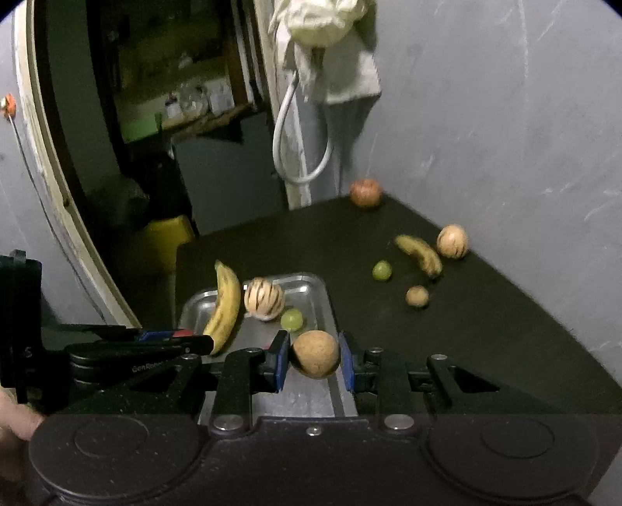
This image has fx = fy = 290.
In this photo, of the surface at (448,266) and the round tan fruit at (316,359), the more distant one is the surface at (448,266).
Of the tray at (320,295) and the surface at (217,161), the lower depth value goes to the tray at (320,295).
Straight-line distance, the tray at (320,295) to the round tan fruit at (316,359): 256 mm.
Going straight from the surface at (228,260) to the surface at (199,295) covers 109 mm.
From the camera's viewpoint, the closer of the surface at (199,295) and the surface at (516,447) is the surface at (516,447).
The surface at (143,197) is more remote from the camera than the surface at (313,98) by 895 mm.
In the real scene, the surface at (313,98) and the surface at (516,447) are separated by 676 mm, point to point.
